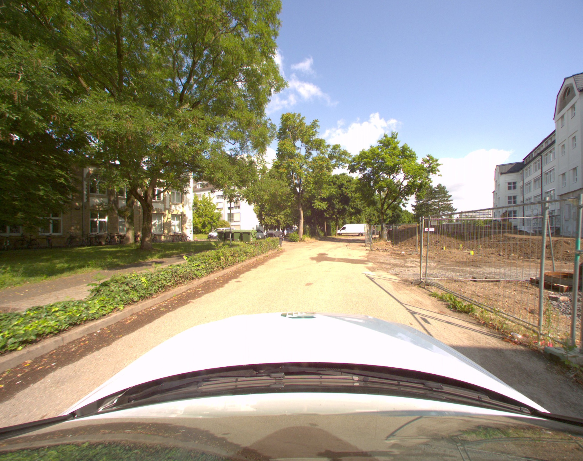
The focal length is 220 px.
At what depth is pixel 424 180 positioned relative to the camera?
20.6 metres

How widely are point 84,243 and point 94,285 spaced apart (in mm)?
19530

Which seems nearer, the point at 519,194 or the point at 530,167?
the point at 530,167

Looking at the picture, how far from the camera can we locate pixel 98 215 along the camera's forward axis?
21918mm

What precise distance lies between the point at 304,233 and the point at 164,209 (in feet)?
55.1

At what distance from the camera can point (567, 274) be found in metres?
5.38

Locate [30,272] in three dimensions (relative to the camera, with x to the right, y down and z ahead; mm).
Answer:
(-8241, 1316, 6790)

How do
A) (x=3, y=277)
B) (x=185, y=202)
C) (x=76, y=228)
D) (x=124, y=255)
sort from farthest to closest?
(x=185, y=202), (x=76, y=228), (x=124, y=255), (x=3, y=277)

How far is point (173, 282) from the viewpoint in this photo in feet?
17.0

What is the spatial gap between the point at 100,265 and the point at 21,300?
386 cm

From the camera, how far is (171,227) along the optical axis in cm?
2578

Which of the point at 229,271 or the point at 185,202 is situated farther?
the point at 185,202

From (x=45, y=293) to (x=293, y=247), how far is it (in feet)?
53.6

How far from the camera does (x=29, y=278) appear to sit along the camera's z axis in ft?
19.5

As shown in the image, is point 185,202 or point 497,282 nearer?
point 497,282

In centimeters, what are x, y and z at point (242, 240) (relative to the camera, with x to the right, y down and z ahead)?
(-561, 114, 2287)

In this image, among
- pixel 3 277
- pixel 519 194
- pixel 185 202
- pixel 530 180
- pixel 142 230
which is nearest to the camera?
pixel 3 277

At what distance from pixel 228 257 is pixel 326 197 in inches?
748

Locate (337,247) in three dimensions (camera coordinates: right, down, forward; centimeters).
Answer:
(402, 172, 2118)

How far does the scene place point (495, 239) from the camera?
50.6ft

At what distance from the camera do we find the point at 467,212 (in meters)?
4.58

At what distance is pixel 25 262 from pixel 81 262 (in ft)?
8.54

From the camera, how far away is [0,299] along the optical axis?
455 centimetres
